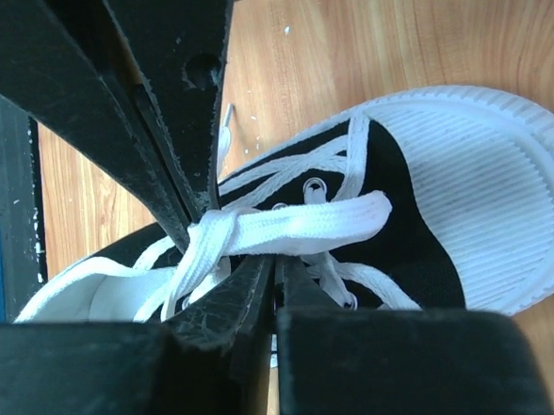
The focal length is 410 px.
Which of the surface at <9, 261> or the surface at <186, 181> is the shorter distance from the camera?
the surface at <186, 181>
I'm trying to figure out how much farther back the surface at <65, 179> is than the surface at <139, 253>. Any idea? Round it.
6 in
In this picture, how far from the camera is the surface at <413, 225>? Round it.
5 in
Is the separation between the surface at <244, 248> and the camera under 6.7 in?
yes
